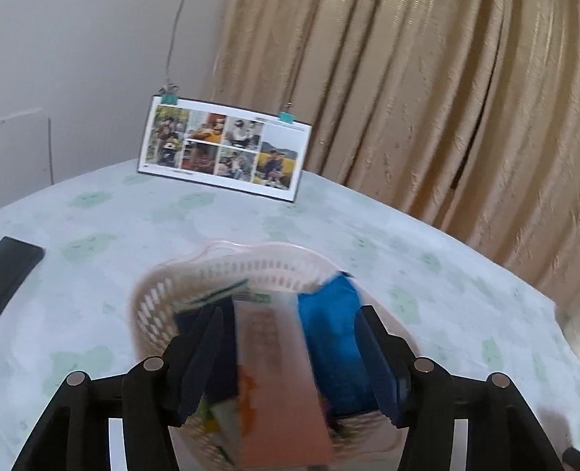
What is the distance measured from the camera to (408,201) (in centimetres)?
88.6

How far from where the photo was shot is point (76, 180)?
0.35 metres

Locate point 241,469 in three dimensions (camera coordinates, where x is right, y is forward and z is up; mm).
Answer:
(-18, 77, -89)

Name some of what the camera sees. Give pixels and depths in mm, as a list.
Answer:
- blue packet [331, 337]: 166 mm
- orange snack packet [277, 383]: 116 mm
- photo card [222, 147]: 454 mm
- pale pink basket [177, 292]: 184 mm

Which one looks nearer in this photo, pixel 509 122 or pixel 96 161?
pixel 509 122

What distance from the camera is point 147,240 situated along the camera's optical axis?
29.8 centimetres

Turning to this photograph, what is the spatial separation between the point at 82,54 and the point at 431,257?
1.06m

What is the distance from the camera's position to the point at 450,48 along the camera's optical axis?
66.0 centimetres

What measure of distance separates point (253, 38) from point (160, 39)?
0.38 meters

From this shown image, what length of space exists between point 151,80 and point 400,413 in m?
1.12

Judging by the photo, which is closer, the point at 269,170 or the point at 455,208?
the point at 269,170

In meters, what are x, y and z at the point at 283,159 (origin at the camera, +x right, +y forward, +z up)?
(-0.012, 0.474, 0.132)

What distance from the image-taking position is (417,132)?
85.0 cm

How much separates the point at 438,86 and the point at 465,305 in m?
0.75

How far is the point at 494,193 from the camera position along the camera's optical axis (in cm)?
70.8

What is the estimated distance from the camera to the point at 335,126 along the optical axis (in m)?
0.92

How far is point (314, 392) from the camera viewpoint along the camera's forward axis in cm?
11.7

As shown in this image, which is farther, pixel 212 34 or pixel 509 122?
pixel 212 34
